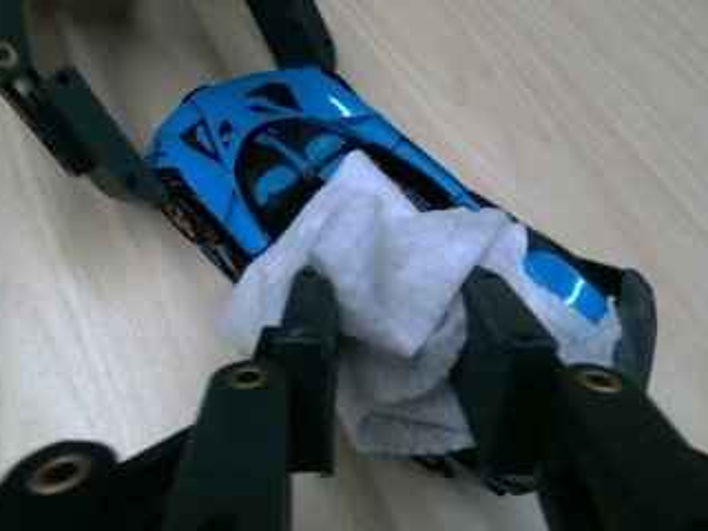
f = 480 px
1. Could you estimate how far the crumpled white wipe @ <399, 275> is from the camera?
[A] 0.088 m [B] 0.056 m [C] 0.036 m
A
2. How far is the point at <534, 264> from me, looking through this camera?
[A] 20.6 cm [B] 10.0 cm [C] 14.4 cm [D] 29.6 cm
B
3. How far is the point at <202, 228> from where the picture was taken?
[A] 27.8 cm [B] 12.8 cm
B
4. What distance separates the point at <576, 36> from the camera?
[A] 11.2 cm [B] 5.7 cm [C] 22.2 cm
C
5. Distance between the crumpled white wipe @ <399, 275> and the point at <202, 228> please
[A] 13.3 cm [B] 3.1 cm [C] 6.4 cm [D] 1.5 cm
C
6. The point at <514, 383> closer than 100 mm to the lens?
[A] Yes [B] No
A
